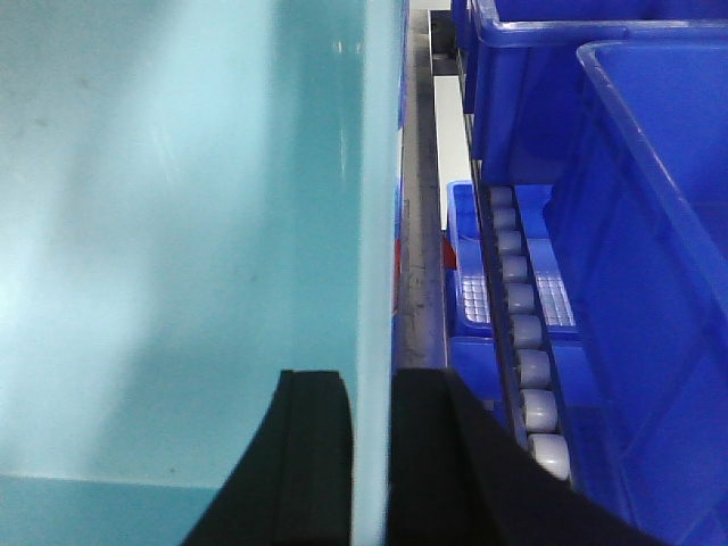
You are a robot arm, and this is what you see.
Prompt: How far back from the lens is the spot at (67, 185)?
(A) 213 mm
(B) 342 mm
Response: A

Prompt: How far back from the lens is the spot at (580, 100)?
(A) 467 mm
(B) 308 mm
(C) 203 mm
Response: A

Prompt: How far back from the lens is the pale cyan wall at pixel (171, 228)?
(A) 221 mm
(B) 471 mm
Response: A

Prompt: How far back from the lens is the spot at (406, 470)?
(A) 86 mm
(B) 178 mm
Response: A

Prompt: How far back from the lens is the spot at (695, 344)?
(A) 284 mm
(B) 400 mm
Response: A

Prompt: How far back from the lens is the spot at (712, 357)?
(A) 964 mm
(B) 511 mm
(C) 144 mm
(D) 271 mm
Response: D

